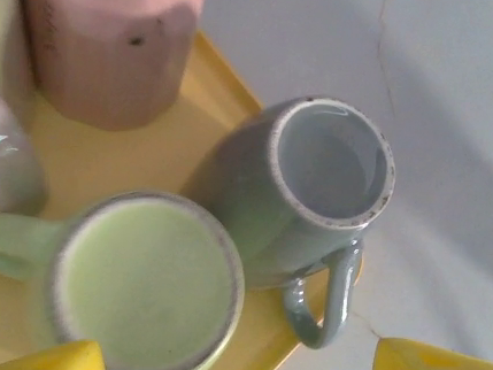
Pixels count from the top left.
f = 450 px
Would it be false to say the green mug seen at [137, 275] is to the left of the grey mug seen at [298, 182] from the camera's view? No
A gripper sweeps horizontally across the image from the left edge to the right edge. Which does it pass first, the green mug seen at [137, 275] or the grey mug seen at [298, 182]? The green mug
